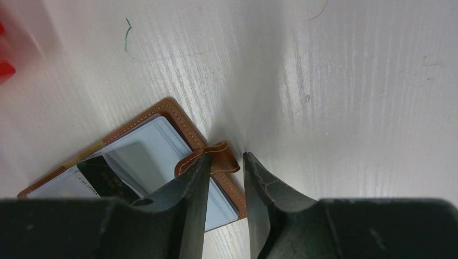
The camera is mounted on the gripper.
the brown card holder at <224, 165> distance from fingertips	7 millimeters
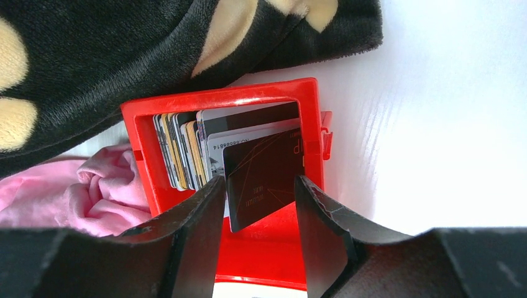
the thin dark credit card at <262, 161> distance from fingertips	12 millimeters
